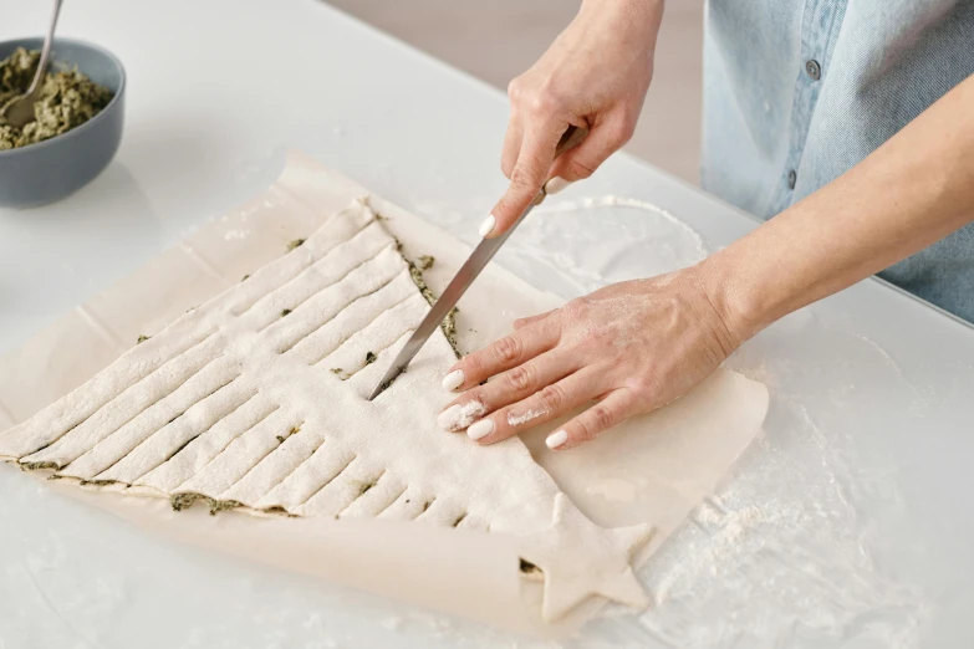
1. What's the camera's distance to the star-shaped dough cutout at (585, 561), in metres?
Estimated at 0.698 metres.
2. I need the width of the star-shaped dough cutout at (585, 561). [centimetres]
About 7.0 centimetres, judging by the image.
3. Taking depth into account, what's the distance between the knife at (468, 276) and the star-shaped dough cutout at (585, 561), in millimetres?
188 millimetres
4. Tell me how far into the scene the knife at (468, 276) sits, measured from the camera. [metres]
Approximately 0.789 metres.
